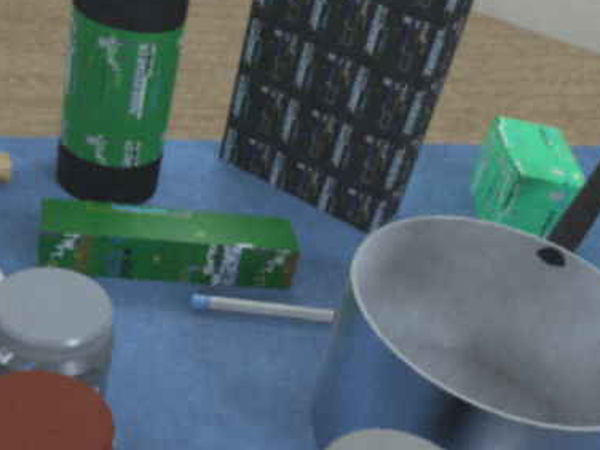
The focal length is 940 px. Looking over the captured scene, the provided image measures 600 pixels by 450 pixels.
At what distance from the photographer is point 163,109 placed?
75.2cm

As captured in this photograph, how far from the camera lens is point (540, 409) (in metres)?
0.69

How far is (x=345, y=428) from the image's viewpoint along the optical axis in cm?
57.1

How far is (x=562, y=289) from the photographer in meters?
0.67

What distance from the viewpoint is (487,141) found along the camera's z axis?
927mm

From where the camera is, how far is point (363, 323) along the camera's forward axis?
544 millimetres

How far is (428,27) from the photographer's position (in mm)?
736

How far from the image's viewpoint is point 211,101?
2679mm
